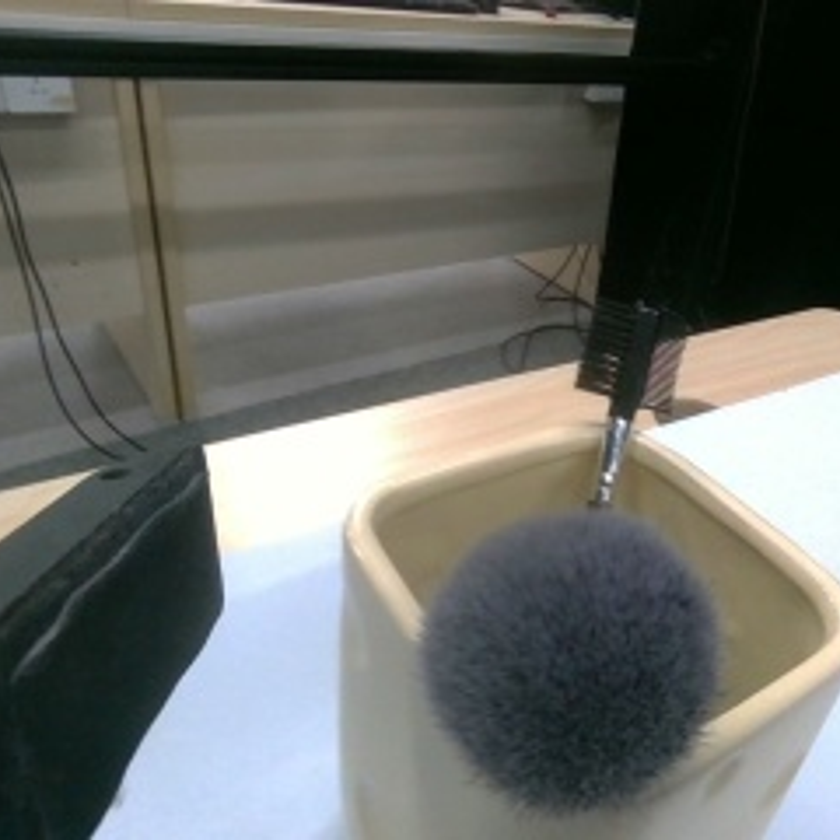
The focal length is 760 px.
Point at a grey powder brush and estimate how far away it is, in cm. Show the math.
Pixel: (572, 659)
Edges: (463, 747), (686, 561)
Apparent size = sqrt((686 - 463)**2 + (747 - 561)**2) = 290 px
Actual size ~ 3.1 cm
Depth = focal length * actual size / apparent size = 760 * 3.1 / 290 = 8.1 cm
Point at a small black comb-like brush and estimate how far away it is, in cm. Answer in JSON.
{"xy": [628, 358], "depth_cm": 17.7}
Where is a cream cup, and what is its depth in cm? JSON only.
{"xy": [782, 698], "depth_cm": 12.2}
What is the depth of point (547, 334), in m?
2.020
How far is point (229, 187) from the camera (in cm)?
130.1
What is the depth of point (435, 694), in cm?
8.3
